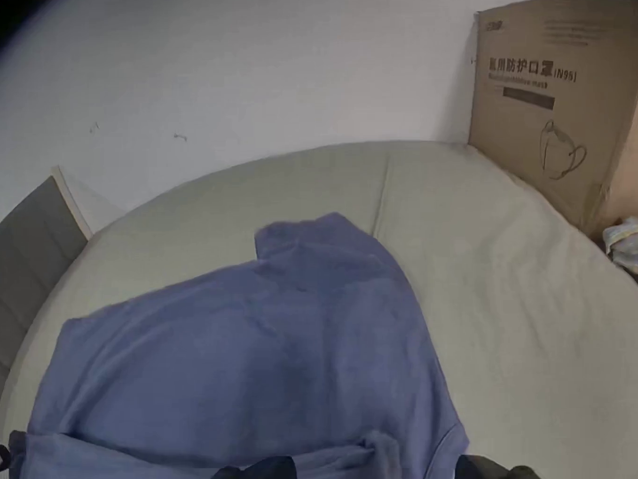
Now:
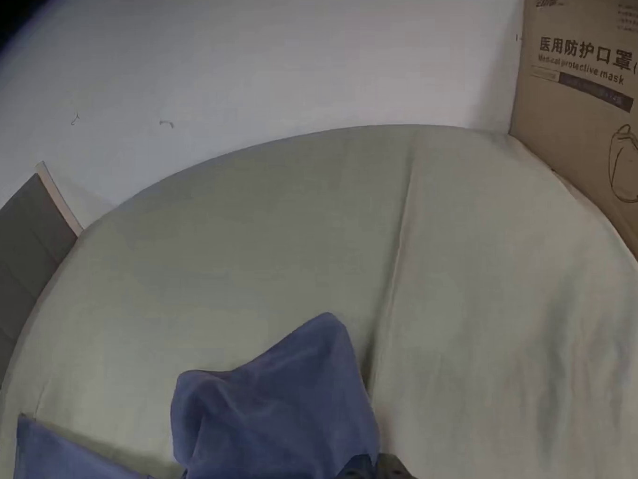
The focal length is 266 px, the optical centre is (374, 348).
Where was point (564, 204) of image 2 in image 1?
[503, 186]
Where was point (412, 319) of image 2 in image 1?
[391, 244]
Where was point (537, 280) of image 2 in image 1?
[473, 225]
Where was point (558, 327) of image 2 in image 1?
[488, 246]
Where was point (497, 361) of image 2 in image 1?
[446, 260]
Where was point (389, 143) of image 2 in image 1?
[369, 154]
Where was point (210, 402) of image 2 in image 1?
[263, 288]
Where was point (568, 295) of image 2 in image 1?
[497, 232]
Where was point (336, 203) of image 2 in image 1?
[335, 192]
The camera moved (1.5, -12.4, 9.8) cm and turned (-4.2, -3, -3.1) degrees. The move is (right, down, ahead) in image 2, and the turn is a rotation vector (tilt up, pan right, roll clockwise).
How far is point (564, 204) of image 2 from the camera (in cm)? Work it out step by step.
In image 1: (503, 186)
Lens distortion: too large to triangulate
Depth ≈ 29.1 cm
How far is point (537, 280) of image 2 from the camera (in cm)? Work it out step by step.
In image 1: (473, 225)
Lens distortion: too large to triangulate
Depth ≈ 21.3 cm
